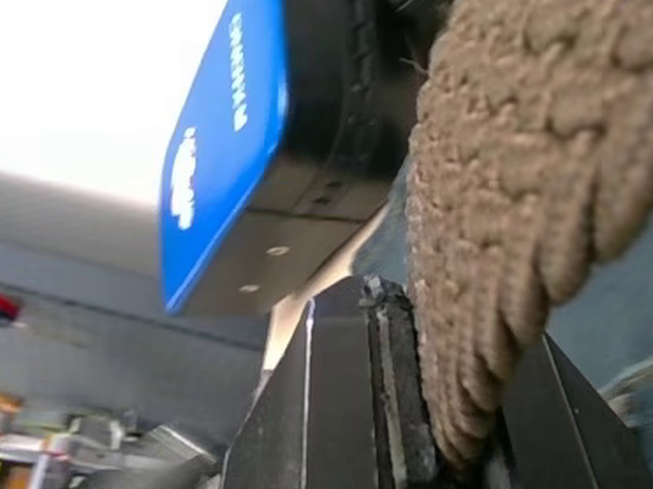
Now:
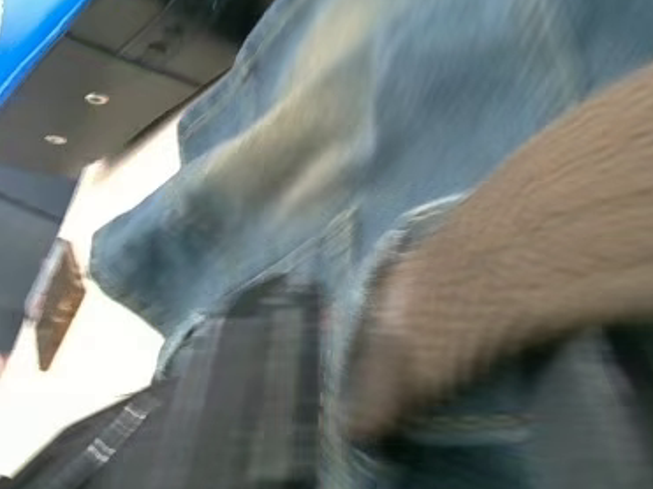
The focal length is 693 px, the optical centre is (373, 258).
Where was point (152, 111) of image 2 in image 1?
[324, 250]
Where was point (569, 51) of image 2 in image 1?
out of view
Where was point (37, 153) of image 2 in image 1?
[237, 301]
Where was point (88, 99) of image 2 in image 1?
[271, 252]
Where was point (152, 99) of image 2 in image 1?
[323, 240]
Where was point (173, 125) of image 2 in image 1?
[343, 257]
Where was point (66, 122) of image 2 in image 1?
[256, 273]
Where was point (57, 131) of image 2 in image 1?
[250, 281]
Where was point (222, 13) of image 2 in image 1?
[370, 161]
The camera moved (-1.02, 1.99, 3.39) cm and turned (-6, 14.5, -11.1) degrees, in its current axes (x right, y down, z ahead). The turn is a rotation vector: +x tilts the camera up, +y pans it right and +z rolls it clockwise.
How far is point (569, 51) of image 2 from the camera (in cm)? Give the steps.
In image 1: out of view, so can't triangulate
Estimated depth ~ 16.6 cm
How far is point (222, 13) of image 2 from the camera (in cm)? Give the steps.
In image 1: (370, 161)
Lens distortion: small
Without the rotation = (370, 161) rotated by (6, -14.5, 11.1) degrees = (217, 65)
Parallax in y = 65 - 13 = 52 px
Pixels from centre = 65 - 258 = -193 px
Depth = (focal length * move down - pixels from centre * move ahead) / parallax = (693 * 1.99 - (-193) * 3.39) / 52 = (1379.07 - (-654.27)) / 52 = 2033.34 / 52 = 39.1 cm
